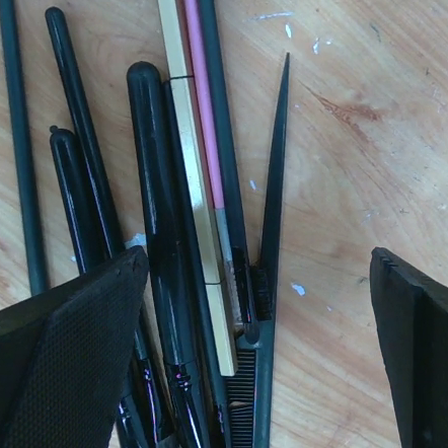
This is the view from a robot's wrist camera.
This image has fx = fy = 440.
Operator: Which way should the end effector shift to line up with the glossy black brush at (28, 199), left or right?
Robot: Aligning the TCP with the glossy black brush at (28, 199) requires a shift to the left.
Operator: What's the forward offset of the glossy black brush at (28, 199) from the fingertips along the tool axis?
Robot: The approach depth from the fingertips to the glossy black brush at (28, 199) is about 0.7 in.
